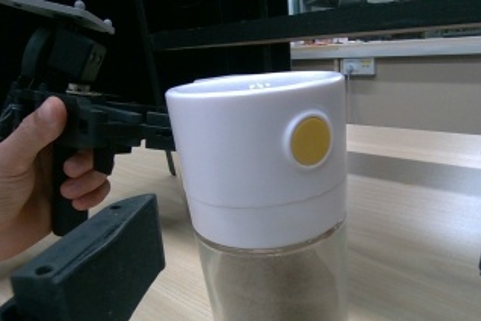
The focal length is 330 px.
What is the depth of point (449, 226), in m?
0.282
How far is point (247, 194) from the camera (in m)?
0.092
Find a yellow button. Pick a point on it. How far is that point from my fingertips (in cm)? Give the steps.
Where the fingertips would meet: pixel (316, 200), depth ≈ 11.2 cm
Yellow button: pixel (310, 132), depth ≈ 8.8 cm
Forward = object depth - fingertip depth = 8.8 - 11.2 = -2.4 cm
Right of the fingertips ≈ -0.3 cm
Down from the fingertips ≈ -2.0 cm
Total distance = √(forward² + right² + down²) = √((-2.4)² + (-0.3)² + (-2.0)²) = 3.1 cm
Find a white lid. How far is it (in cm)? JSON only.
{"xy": [257, 123], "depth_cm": 8.4}
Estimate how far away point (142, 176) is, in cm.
43.4
